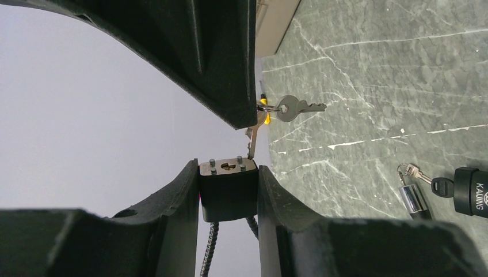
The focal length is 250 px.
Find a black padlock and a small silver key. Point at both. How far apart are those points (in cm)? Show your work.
Black padlock: pixel (470, 177), depth ≈ 29.4 cm
Small silver key: pixel (414, 172), depth ≈ 38.0 cm
Difference in the image plane ≈ 1.0 cm
Depth difference = 38.0 − 29.4 = 8.6 cm
Total distance = √(difference in the image plane² + depth difference²) = √(1.0² + 8.6²) = 8.7 cm
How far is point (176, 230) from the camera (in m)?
0.065
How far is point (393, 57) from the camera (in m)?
0.403
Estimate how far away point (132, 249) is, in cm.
4.6
